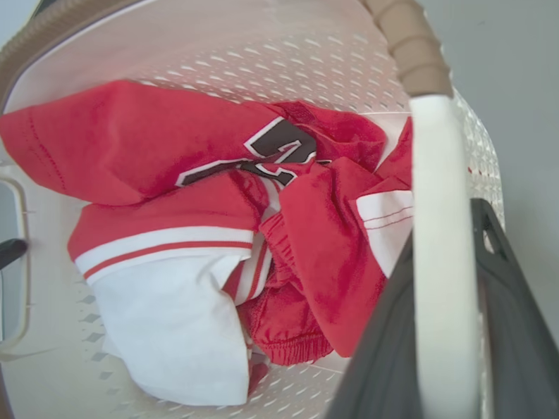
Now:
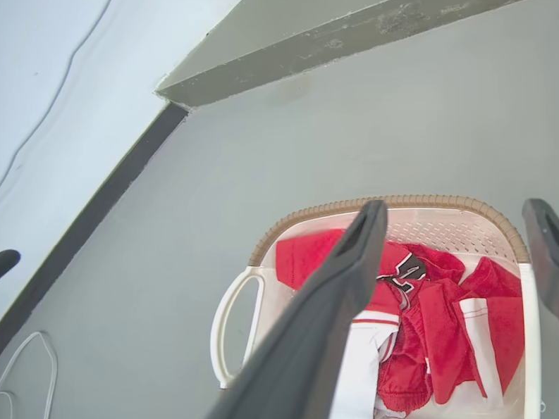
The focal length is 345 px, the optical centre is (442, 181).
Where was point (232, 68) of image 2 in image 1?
out of view
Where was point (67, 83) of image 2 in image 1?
out of view
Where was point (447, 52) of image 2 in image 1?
out of view
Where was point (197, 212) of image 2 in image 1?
hidden
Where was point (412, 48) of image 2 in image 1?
out of view
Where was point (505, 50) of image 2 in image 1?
out of view
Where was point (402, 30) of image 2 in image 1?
out of view
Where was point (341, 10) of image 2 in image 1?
out of view
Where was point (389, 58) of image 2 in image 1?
out of view
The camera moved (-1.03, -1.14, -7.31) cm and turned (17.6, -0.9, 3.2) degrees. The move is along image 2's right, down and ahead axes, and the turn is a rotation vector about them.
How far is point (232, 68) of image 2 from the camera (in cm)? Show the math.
Same point in image 1: out of view, so can't triangulate
Depth ≈ 66.6 cm
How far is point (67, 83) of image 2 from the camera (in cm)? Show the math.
Same point in image 1: out of view, so can't triangulate
Depth ≈ 61.7 cm
